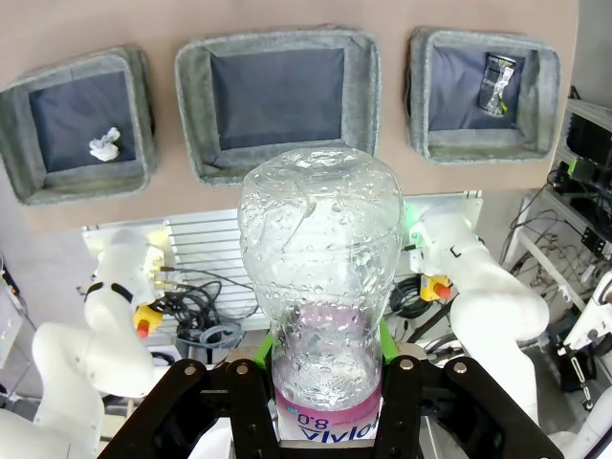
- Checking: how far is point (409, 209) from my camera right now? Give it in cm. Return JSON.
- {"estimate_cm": 85.8}
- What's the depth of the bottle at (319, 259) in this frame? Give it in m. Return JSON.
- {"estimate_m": 0.106}
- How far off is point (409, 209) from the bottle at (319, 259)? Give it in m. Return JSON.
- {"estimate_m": 0.796}
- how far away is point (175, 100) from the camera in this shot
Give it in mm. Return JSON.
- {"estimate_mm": 504}
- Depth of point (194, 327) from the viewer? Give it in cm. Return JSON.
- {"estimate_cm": 96.9}
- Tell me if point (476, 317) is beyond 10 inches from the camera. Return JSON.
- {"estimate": true}
